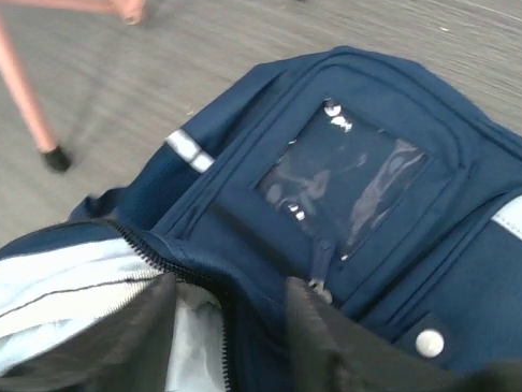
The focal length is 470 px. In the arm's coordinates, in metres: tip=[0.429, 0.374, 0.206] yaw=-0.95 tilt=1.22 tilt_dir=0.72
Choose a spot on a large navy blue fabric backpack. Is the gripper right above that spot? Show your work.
Large navy blue fabric backpack: at (342, 180)
Going straight down, the gripper lands at: (301, 342)
Error right in the picture ≈ 0.036 m
Error up in the picture ≈ 0.090 m
Picture right, in the arm's axes = (cos(yaw), sin(yaw)) = (cos(-0.95), sin(-0.95)) = (0.582, -0.813)
Picture up, in the arm's axes = (-sin(yaw), cos(yaw)) = (0.813, 0.582)
Move = error right × picture right + error up × picture up = 0.036 × (0.582, -0.813) + 0.090 × (0.813, 0.582) = (0.094, 0.023) m
New position = tip + move = (0.429, 0.374) + (0.094, 0.023) = (0.523, 0.397) m
Length of the move = √(0.094² + 0.023²) = 0.097 m
Lined up (within 0.02 m)? 0.097 ≥ 0.02, so no
